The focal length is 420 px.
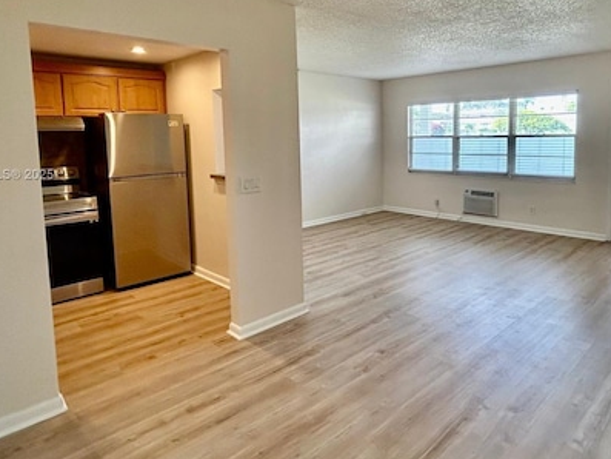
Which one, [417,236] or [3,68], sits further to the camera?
[417,236]

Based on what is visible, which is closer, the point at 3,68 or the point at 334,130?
the point at 3,68

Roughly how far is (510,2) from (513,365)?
2.75 m

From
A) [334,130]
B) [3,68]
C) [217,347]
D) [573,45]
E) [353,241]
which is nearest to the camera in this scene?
[3,68]

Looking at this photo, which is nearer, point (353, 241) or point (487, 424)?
point (487, 424)

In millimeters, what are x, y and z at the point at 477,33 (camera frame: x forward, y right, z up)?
(4091, 1828, 2074)

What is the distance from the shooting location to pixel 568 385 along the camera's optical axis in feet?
8.29

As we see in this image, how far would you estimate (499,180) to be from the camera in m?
6.52

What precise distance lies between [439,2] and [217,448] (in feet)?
11.0

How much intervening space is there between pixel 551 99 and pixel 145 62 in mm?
5431

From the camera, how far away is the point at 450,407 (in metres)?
2.44

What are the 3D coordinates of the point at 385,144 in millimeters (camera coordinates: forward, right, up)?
(8156, 1619, 1718)

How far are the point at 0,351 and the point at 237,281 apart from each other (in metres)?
1.40

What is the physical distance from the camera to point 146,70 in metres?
4.60

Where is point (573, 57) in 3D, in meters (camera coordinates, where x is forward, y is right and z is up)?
(5.30, 3.74, 2.39)

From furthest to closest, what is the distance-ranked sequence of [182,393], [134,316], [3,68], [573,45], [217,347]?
[573,45], [134,316], [217,347], [182,393], [3,68]

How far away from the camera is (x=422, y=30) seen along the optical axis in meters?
4.01

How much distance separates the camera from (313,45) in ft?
15.6

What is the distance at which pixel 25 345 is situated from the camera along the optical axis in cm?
254

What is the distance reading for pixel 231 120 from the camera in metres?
3.09

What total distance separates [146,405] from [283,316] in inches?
48.8

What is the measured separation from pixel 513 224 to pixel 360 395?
496 cm

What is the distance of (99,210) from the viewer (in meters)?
4.42
